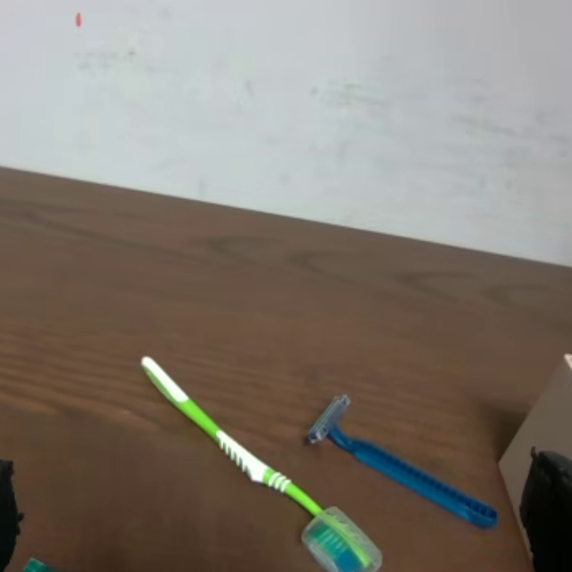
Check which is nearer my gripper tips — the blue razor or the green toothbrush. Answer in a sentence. In the comparison of the blue razor and the green toothbrush, the gripper's nearest is the green toothbrush.
